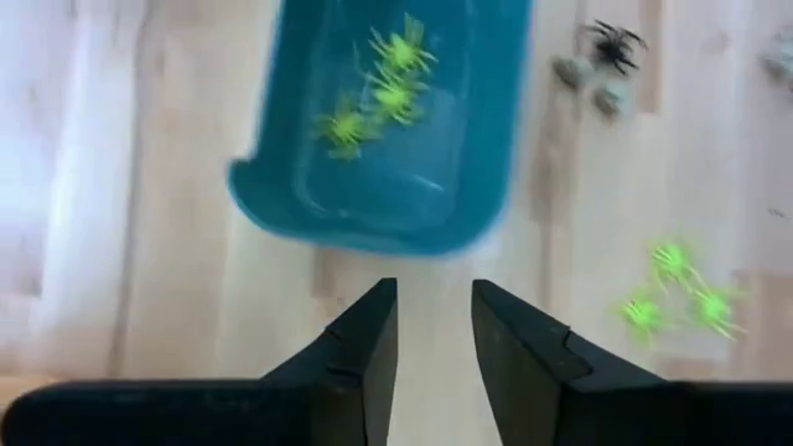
fingertips to the dark spider at [612, 45]: 10.3 centimeters to the right / 7.4 centimeters up / 13.6 centimeters forward
the lime green spider at [673, 265] along-axis distance ahead of gripper: 9.2 centimeters
lateral gap from the gripper to the lime green spider at [673, 265]: 13.2 centimeters to the right
